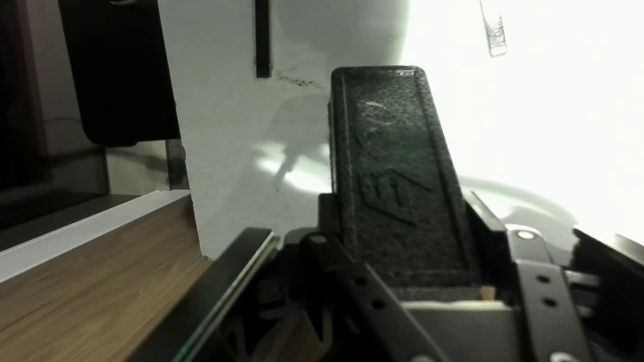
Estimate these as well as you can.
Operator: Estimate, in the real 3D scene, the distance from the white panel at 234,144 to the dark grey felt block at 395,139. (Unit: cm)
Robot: 14.6 cm
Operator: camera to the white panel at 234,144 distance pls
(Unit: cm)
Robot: 28.3 cm
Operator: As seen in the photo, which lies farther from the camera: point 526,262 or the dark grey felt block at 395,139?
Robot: the dark grey felt block at 395,139
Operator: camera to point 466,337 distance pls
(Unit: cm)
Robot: 8.6 cm
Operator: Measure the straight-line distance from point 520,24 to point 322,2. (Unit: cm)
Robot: 11.7 cm
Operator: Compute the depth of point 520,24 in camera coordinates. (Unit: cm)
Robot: 22.1 cm
